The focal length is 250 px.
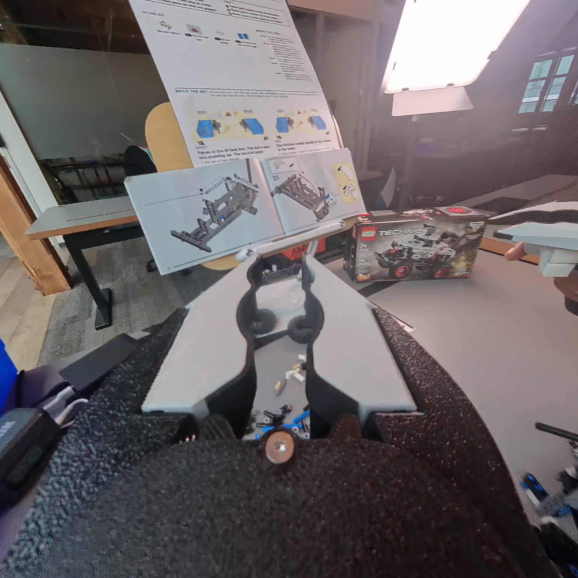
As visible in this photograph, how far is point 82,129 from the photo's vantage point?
105.39 inches

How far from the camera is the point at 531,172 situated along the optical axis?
3.15 metres

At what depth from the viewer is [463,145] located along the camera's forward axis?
1.90m

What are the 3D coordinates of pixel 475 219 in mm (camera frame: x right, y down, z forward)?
(378, -142, 515)

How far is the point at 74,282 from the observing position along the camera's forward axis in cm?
217.8

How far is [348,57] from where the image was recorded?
3.76 m

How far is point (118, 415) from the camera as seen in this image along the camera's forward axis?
6.1cm

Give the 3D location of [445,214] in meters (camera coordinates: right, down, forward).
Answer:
(0.330, -0.158, 0.536)

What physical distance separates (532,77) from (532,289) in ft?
15.17

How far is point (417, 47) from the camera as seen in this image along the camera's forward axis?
501 millimetres

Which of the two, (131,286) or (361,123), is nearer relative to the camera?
(131,286)

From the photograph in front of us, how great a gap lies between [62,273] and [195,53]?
2.32m

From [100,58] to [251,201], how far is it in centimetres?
363.3

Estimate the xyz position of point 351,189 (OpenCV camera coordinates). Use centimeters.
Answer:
(12.0, -19.0, 48.3)

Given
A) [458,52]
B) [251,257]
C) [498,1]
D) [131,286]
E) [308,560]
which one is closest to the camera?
[308,560]

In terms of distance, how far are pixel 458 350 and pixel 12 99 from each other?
12.945ft

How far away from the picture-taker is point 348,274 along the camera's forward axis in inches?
24.67

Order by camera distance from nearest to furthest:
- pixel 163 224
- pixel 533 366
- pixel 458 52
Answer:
pixel 163 224
pixel 533 366
pixel 458 52

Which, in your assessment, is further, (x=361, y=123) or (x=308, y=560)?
(x=361, y=123)

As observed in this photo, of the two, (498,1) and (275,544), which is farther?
(498,1)

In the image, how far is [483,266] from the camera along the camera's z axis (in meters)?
0.63

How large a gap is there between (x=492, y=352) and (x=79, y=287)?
2.65m

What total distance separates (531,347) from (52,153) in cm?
395.0
